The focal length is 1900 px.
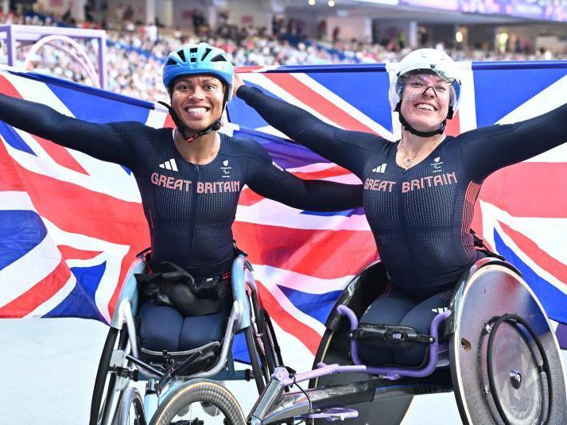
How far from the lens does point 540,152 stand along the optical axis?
6.73 m

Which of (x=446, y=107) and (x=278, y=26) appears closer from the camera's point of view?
(x=446, y=107)

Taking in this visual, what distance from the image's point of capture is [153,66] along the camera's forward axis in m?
47.1

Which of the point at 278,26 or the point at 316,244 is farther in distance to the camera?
the point at 278,26

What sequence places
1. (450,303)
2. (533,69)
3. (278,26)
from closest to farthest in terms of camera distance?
(450,303) → (533,69) → (278,26)

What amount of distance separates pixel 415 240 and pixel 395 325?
0.34 meters

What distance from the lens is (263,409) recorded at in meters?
6.10

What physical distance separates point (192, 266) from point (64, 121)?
0.71 meters

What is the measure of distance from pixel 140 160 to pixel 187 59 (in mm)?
441

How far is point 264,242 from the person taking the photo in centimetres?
896

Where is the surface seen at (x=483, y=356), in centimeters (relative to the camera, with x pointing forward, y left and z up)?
(619, -65, -47)

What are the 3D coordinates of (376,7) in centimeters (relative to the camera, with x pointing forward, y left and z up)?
(7801, -381, 841)

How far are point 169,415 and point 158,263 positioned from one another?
157 centimetres

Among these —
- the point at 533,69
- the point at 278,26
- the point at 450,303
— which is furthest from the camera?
the point at 278,26

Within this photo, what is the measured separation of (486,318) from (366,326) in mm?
469

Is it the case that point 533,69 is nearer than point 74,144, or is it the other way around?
point 74,144

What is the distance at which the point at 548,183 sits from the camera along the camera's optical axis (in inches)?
345

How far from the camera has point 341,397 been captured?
6.49 metres

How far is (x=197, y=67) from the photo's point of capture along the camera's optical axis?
676 cm

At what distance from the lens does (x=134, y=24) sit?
61246 mm

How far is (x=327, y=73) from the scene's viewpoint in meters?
9.64

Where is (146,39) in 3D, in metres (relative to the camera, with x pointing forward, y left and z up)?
(54.04, 3.88, 4.91)

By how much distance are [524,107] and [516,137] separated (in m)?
2.11
